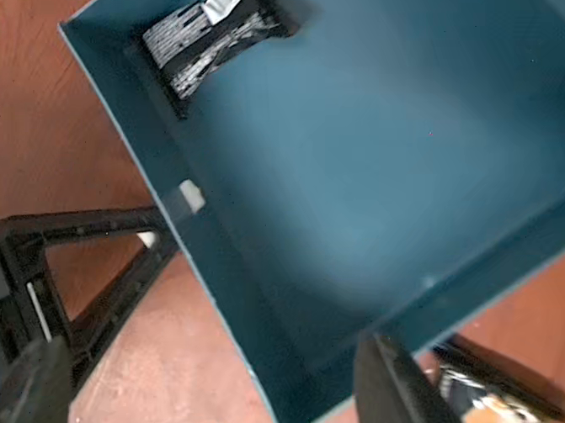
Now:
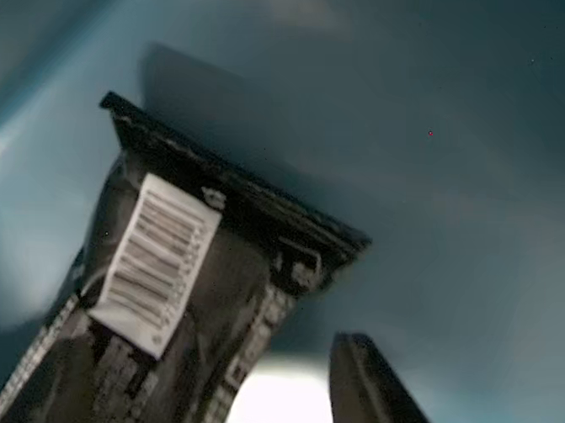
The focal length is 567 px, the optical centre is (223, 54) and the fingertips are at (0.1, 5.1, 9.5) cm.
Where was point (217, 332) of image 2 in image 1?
[238, 24]
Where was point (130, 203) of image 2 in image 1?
out of view
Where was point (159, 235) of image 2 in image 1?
out of view
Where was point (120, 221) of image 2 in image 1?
out of view
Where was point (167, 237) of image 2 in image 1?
out of view
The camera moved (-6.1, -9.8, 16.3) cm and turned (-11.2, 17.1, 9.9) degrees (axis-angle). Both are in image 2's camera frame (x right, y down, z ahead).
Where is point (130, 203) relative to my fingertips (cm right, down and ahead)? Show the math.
Same point in image 1: out of view, so can't triangulate
Estimated depth ≈ 9.7 cm
Right of the camera = (x - centre x) · depth / focal length = (130 - 223) · 9.7 / 567 = -1.6 cm
Down from the camera = (y - centre y) · depth / focal length = (203 - 54) · 9.7 / 567 = 2.5 cm
From the fingertips = (right, down, depth) - fingertips = (-1.6, 2.5, 9.7) - (0.1, 5.1, 9.5) = (-1.7, -2.6, 0.2) cm
Would closing now pinch that exact spot? no
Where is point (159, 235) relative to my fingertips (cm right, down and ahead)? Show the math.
Same point in image 1: out of view, so can't triangulate
Estimated depth ≈ 9.6 cm
Right of the camera ≈ -1.1 cm
Down from the camera ≈ 2.8 cm
From the fingertips = (right, down, depth) - fingertips = (-1.1, 2.8, 9.6) - (0.1, 5.1, 9.5) = (-1.2, -2.3, 0.1) cm
Would closing now pinch that exact spot? no
